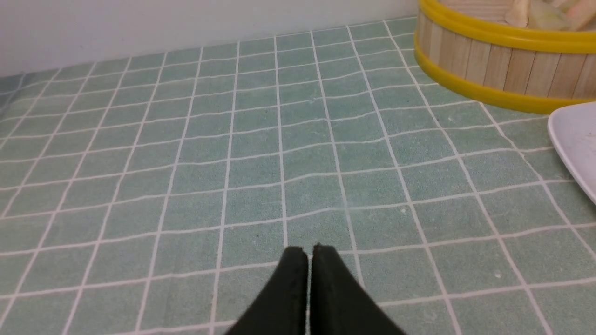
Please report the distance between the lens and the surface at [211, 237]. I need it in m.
0.310 meters
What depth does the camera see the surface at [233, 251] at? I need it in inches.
11.7 inches
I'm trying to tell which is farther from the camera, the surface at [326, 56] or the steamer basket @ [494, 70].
the surface at [326, 56]
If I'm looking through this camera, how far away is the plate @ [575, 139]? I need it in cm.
32.5 centimeters
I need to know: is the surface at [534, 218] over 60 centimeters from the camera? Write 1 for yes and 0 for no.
0
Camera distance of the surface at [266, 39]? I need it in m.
0.549 meters
